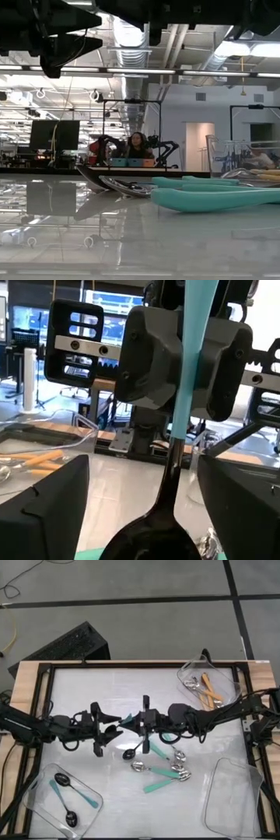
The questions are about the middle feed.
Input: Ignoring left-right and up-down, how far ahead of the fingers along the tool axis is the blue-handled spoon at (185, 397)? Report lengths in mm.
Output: 17 millimetres ahead.
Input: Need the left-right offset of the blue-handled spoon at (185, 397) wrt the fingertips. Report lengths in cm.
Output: About 2.0 centimetres right.
